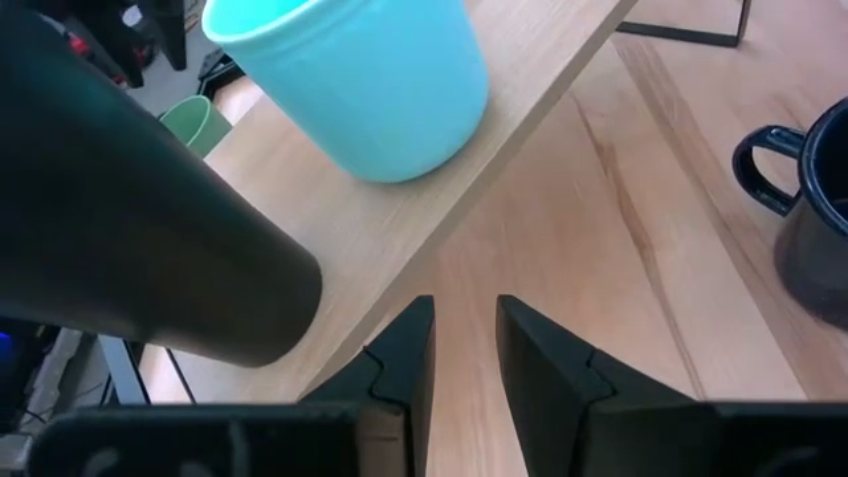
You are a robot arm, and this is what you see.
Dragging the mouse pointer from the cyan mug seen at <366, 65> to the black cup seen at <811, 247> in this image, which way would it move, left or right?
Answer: right
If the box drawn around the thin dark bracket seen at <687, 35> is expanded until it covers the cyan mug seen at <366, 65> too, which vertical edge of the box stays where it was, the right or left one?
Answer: right
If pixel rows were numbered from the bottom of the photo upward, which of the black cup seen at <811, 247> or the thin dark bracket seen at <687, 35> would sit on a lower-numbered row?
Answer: the black cup
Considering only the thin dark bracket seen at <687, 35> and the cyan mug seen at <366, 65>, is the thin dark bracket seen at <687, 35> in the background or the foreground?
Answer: the background
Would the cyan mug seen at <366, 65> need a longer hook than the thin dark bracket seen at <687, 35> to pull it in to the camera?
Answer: no
